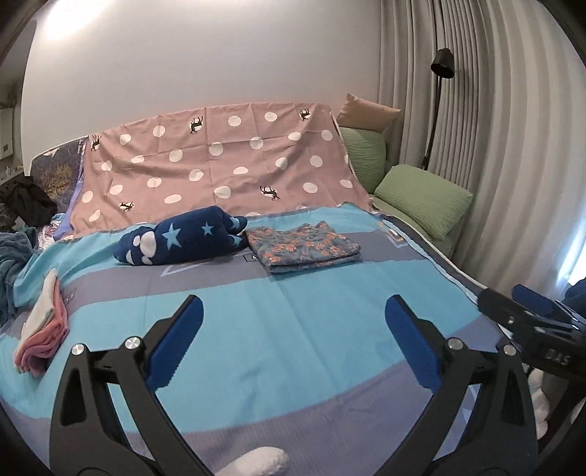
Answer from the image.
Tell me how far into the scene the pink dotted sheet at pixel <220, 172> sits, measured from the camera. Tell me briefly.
About 37.3 inches.
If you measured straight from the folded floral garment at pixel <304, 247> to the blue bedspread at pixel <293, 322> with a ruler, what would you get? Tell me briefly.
~7.8 inches
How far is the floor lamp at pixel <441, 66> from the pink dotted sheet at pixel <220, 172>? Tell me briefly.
About 45.6 inches.
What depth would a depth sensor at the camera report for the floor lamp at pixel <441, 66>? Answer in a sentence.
It's 25.3 inches away.
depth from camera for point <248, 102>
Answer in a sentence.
It's about 43.5 inches away.
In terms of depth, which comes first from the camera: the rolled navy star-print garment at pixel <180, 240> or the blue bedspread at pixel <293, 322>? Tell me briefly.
Looks like the blue bedspread.
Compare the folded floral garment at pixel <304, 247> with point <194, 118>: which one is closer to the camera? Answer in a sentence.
It looks like the folded floral garment at pixel <304, 247> is nearer.
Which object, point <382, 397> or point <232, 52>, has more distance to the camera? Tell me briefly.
Point <232, 52>, by depth.
